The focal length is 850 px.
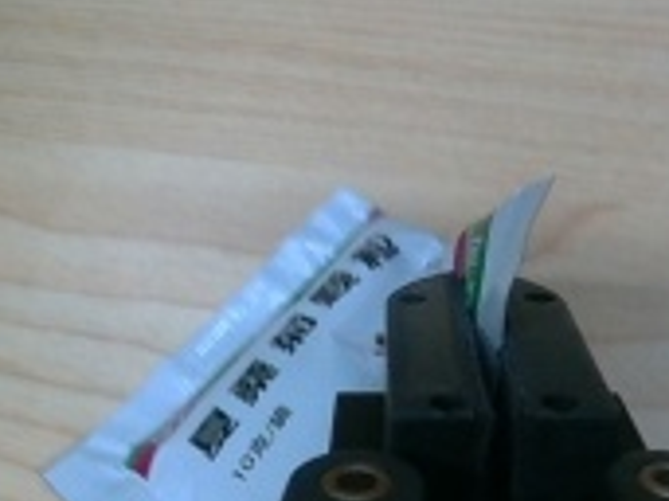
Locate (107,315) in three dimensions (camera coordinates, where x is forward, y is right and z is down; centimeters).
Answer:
(14.9, -3.9, 1.1)

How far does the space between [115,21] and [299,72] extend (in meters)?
0.04

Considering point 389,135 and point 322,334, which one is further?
point 389,135

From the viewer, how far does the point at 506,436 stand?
79 mm

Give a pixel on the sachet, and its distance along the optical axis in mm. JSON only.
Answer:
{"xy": [260, 381], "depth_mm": 122}

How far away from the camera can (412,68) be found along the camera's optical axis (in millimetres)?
164

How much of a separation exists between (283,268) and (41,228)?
48mm

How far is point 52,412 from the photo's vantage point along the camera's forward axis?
5.56 inches

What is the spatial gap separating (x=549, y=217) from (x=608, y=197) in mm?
11

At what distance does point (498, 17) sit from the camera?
0.17m

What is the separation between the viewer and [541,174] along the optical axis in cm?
14.8

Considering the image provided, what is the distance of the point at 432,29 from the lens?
0.553 feet

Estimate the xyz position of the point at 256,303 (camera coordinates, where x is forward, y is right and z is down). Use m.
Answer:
(0.141, -0.013, 0.009)

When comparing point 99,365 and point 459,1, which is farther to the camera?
point 459,1

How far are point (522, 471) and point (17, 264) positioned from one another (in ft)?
0.37

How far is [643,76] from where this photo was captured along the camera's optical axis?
0.508 feet

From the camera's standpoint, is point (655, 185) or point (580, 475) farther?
point (655, 185)

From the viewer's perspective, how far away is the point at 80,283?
15.3 centimetres
